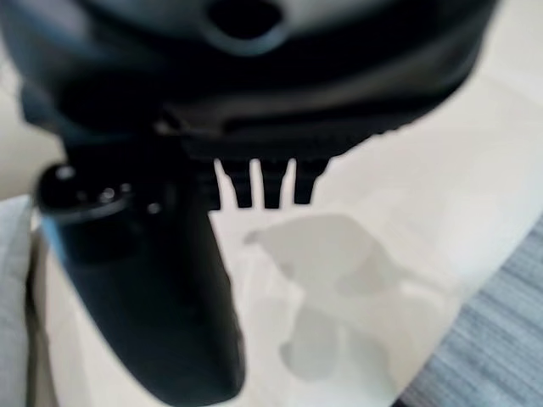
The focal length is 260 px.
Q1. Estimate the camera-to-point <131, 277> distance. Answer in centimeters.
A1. 6.7 cm

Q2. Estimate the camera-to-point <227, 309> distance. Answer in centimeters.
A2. 9.5 cm

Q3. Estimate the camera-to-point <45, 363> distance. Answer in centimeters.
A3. 28.5 cm

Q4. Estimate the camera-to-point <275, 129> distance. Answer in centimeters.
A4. 6.3 cm

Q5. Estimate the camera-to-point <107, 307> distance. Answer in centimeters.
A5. 7.2 cm

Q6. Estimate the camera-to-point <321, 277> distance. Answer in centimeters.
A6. 21.7 cm

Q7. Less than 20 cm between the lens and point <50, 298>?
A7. no

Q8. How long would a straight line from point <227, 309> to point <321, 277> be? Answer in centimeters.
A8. 13.7 cm

